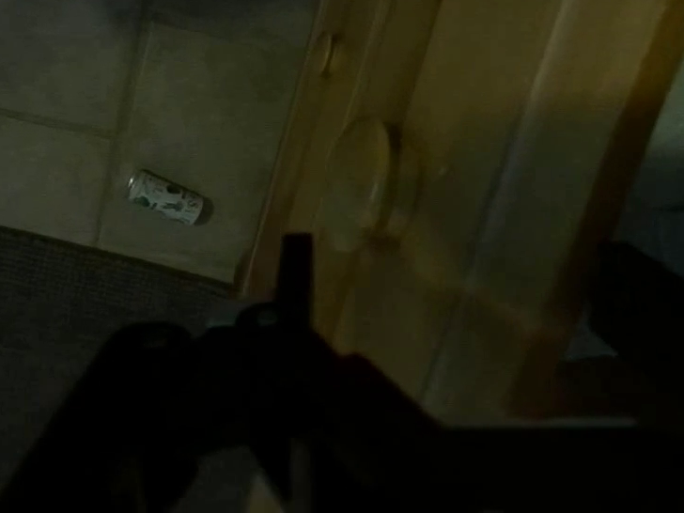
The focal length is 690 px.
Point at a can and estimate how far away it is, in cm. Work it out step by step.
Position in the image: (165, 198)
Endpoints: (128, 181), (210, 217)
Apparent span = √((210 − 128)² + (217 − 181)²) = 90 px
Actual span ≈ 12.3 cm
Distance from the camera = focal length × actual span ÷ apparent span = 690 × 12.3 ÷ 90 = 94.3 cm
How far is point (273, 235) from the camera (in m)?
0.84
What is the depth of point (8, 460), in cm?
98.2
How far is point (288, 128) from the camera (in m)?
0.90
